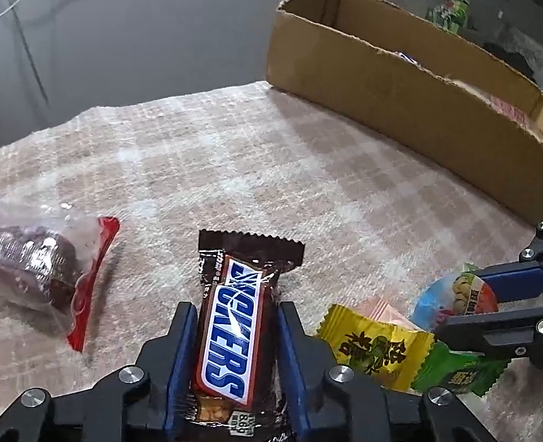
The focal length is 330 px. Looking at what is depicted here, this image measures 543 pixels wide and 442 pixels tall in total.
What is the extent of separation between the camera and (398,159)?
20.6 centimetres

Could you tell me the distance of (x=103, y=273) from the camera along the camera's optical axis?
0.123 metres

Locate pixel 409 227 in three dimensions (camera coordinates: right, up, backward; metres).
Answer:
(0.076, -0.004, -0.170)

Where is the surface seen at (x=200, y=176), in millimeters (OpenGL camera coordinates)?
(-36, 23, -165)

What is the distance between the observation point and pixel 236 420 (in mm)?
86

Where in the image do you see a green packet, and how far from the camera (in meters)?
(461, 372), 0.106 meters

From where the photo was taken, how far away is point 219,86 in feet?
2.111

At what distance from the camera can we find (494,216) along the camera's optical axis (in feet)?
0.634

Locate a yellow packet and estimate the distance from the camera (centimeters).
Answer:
(372, 348), 11.1 centimeters

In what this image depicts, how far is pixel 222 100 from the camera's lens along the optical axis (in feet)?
0.702

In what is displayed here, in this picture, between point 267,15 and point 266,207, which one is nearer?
point 266,207

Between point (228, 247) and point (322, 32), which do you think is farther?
point (322, 32)

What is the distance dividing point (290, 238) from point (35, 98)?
57.5cm

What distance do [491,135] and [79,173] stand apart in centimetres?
24.2

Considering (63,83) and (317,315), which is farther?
(63,83)

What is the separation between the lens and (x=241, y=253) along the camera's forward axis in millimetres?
122

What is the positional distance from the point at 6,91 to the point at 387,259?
630mm

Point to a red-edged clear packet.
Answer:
(28, 262)

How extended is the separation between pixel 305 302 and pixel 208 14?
0.571m

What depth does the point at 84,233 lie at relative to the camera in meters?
0.109
